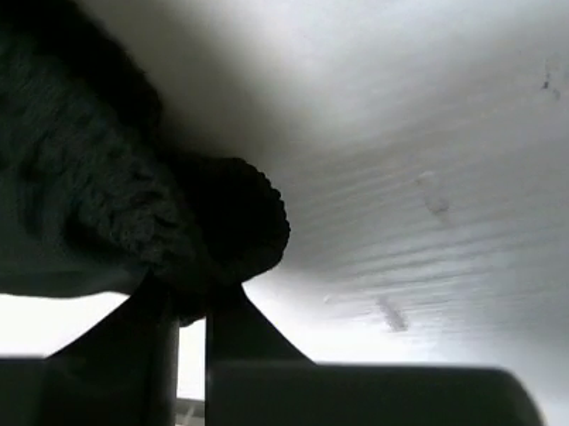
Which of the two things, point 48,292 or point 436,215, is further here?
point 48,292

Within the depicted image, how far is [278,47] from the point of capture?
0.096 metres

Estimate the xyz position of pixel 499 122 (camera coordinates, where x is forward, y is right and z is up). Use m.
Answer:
(0.092, 0.035, 0.015)

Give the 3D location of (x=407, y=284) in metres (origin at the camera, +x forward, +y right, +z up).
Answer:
(0.134, 0.029, -0.017)

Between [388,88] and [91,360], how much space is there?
0.211 feet

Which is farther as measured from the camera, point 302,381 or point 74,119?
point 74,119

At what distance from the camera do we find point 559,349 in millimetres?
132

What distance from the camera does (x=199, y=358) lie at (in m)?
0.074

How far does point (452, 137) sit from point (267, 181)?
4.1cm

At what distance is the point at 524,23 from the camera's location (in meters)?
0.078

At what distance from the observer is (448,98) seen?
0.300ft

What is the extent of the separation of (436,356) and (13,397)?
0.464 ft

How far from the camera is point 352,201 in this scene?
119 millimetres

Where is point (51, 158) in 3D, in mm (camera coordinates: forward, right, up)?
(130, -58, 13)

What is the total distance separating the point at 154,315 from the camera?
9.2 centimetres

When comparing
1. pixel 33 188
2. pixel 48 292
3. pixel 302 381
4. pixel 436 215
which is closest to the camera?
pixel 302 381

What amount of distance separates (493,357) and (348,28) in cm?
9.7

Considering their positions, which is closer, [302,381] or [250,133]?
[302,381]

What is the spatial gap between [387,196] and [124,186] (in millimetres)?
58

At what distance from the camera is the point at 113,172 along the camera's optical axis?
122 millimetres

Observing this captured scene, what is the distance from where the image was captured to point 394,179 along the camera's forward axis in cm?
11.0

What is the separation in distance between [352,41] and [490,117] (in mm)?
26

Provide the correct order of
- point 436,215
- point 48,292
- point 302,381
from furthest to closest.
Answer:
point 48,292
point 436,215
point 302,381
